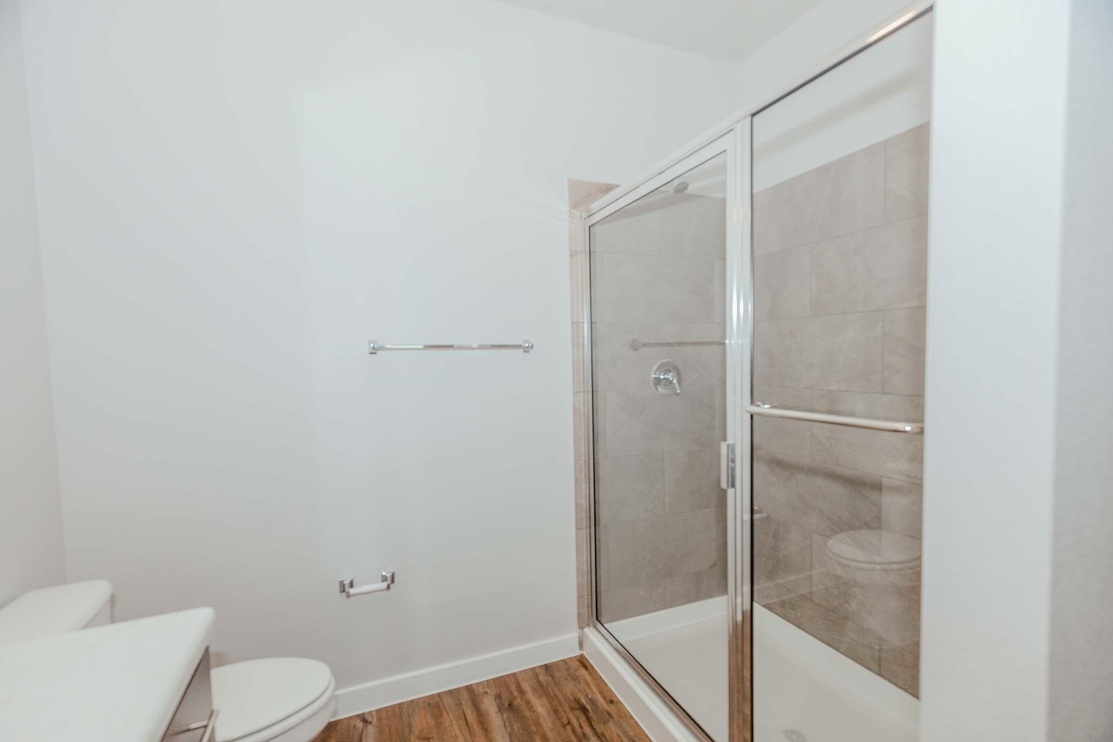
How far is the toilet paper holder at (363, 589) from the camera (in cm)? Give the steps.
Edges: (339, 590), (394, 578)
True span ≈ 19.6 cm
Apparent span = √((394 - 339)² + (590 - 578)²) = 56 px
Focal length ≈ 500 px
Distance = focal length × true span / apparent span = 500 × 19.6 / 56 = 175.0 cm
